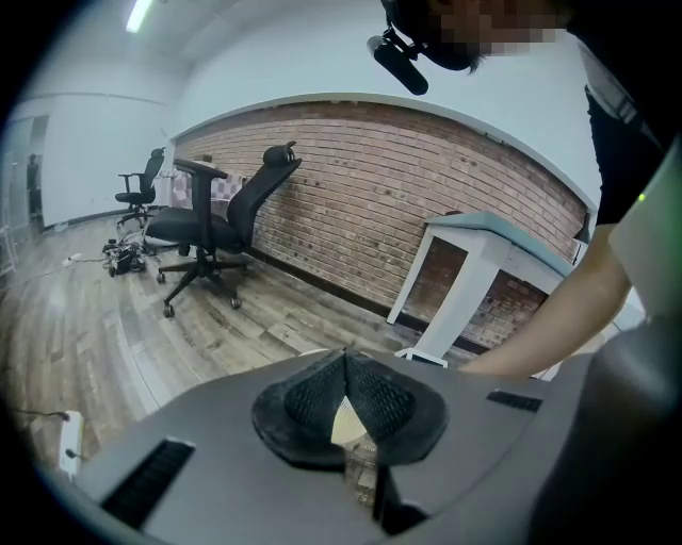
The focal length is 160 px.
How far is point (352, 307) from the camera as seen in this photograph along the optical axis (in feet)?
3.922

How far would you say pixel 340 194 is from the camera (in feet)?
3.448

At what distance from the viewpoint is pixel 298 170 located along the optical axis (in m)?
1.103

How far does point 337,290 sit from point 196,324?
94.5 cm

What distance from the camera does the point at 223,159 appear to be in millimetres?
1344

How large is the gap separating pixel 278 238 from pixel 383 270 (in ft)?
2.992

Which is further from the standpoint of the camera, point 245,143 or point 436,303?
point 245,143

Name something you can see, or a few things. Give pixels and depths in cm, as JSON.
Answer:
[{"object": "brick wall", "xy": [427, 201], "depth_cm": 87.7}]

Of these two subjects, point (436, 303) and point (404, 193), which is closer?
point (404, 193)

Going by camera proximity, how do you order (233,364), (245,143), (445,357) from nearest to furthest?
(233,364), (445,357), (245,143)

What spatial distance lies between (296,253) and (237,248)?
51.3cm

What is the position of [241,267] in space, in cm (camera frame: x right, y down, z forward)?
(-77.6, -1.8, 112.2)

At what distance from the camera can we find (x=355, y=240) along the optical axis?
1104 millimetres

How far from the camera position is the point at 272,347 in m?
0.697

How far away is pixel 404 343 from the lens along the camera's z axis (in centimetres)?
96.6

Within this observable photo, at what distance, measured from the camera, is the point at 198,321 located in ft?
2.134

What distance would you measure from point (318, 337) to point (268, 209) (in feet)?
3.743

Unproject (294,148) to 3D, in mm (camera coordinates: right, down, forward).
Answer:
(-375, -956, 1061)
